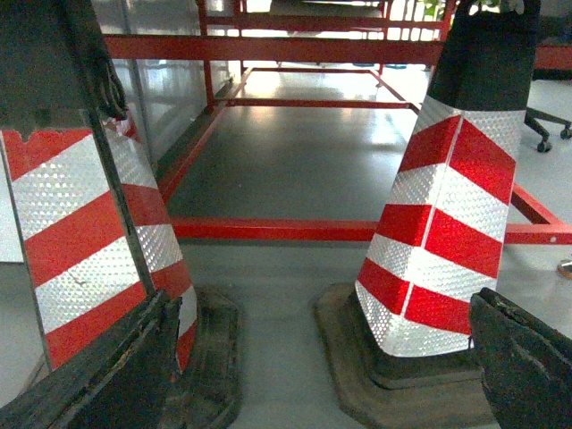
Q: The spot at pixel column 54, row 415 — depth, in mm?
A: 63
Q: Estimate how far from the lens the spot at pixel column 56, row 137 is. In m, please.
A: 0.383
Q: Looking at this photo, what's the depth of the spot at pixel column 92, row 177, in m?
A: 0.402
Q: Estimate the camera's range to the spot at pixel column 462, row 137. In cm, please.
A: 48.2
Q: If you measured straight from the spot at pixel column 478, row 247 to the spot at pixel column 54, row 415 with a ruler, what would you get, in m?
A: 0.594
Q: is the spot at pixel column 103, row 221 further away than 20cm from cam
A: yep
